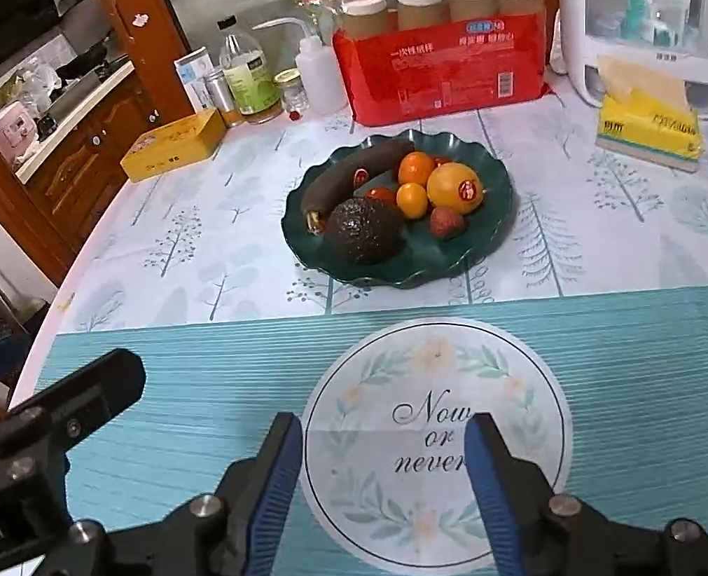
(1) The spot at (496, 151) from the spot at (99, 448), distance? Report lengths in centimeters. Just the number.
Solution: 55.6
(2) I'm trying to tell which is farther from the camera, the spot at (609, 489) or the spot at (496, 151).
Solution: spot at (496, 151)
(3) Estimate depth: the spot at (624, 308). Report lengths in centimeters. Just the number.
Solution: 31.2
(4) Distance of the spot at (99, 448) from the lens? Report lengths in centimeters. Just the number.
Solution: 35.5
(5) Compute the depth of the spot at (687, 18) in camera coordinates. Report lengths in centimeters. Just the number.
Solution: 36.1
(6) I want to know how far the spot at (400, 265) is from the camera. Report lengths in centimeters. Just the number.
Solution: 39.6
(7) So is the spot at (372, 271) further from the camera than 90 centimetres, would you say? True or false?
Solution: false
